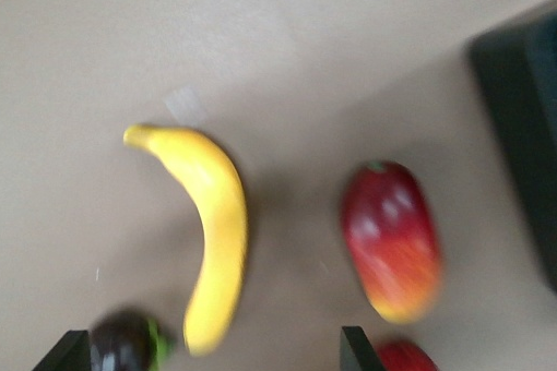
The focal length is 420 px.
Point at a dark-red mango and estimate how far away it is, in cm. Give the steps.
Pixel: (393, 239)
Edges: (349, 255), (435, 227)
Size in the image = √((435 − 349)² + (255 − 227)²) = 90 px
Physical size ≈ 6.2 cm
Distance = focal length × physical size ÷ size in the image = 420 × 6.2 ÷ 90 = 28.9 cm
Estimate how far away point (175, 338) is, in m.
0.376
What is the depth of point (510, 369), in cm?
37.1
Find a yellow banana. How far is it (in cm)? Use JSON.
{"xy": [214, 228], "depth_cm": 31.4}
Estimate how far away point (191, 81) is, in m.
0.316
